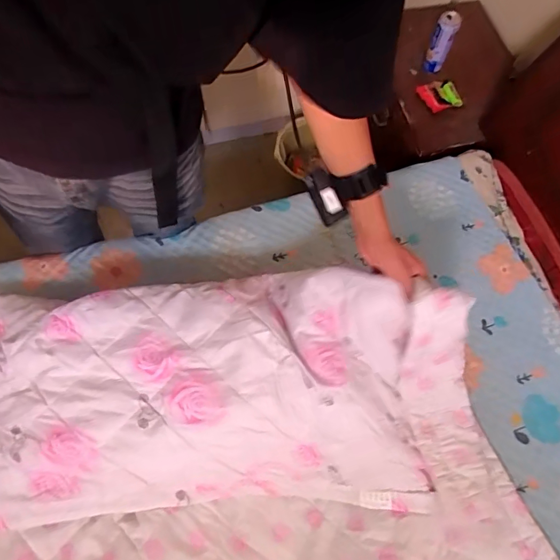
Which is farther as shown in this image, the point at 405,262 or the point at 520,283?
the point at 520,283

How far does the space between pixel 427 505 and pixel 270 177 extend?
3.770ft

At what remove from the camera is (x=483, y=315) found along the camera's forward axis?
0.786m

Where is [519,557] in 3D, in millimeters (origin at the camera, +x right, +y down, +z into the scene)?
(359, 415, 629)

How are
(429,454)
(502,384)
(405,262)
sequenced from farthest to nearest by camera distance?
(502,384), (429,454), (405,262)

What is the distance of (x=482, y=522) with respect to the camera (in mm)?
645

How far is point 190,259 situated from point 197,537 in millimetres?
472

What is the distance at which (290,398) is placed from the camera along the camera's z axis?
608 millimetres

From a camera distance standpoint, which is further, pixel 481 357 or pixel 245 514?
pixel 481 357

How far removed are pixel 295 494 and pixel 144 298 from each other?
389 millimetres

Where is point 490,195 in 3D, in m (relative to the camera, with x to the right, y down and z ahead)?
(0.436, -0.174, 0.871)

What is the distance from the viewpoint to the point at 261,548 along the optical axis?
2.080 ft

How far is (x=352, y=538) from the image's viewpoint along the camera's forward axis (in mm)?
624

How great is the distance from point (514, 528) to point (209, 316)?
576 mm

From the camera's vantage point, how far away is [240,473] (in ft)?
2.087

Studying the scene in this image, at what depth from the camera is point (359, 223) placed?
1.855ft

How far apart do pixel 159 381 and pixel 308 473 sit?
266mm

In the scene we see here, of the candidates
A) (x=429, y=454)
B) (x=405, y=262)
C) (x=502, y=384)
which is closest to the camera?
(x=405, y=262)

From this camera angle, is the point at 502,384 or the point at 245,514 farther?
the point at 502,384

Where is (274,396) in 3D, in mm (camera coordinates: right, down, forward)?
(-8, 170, 613)

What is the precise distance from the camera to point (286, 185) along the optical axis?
4.870 feet

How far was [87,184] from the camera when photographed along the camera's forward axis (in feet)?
1.746

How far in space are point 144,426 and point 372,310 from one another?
368 millimetres
